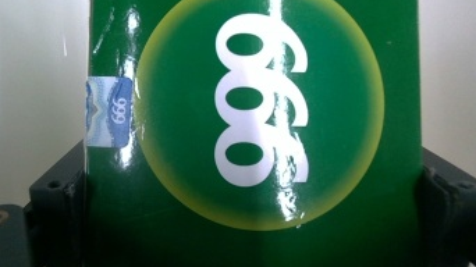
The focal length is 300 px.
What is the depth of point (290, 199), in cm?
7.2
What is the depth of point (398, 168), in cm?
7.3
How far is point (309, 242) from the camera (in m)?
0.072
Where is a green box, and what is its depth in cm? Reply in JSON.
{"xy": [255, 164], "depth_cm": 7.2}
